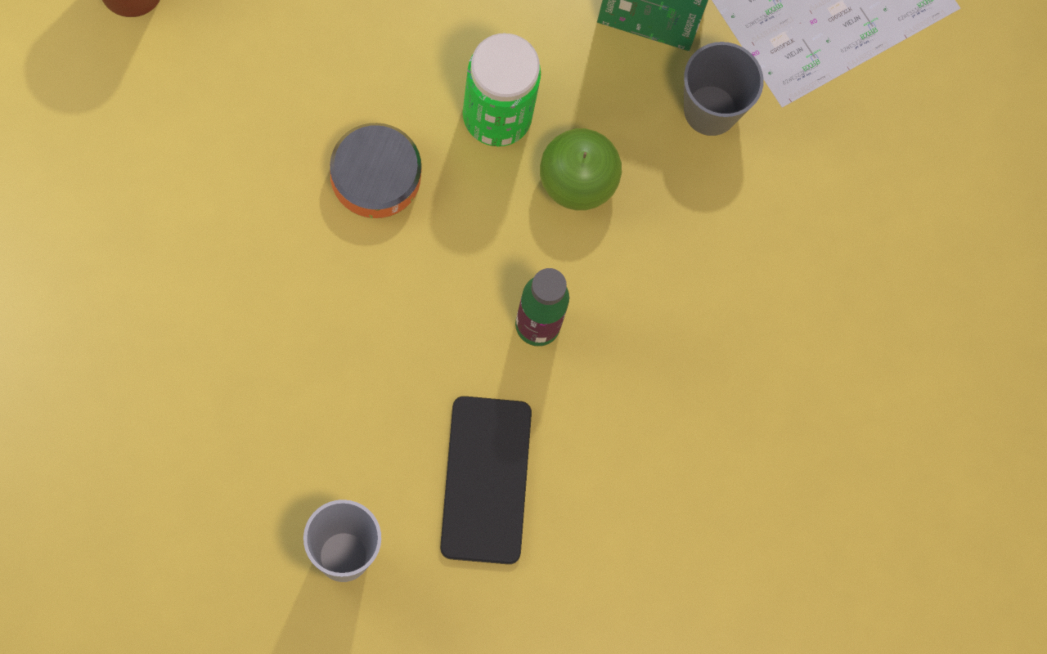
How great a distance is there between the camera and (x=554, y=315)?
1966 mm

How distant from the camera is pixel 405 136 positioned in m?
2.07

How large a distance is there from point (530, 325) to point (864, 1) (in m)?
0.49

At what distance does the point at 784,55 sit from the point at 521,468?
19.09 inches

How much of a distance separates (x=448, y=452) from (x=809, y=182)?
17.12 inches

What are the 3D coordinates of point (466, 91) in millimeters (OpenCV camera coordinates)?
(-52, -215, 2037)

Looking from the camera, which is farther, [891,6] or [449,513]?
[891,6]

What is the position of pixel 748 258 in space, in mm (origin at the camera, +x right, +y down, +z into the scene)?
(212, -64, 2096)

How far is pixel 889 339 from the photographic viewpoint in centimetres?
208.5

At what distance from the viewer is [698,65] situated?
6.841 ft

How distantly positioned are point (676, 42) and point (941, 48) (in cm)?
26.2

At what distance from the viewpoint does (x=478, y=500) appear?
6.594 ft

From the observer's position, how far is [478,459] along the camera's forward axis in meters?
2.02

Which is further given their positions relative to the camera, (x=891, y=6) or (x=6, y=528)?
(x=891, y=6)

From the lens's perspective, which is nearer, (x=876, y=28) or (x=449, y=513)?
(x=449, y=513)

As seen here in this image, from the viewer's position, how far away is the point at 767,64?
2.15 meters

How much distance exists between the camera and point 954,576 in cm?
203.0
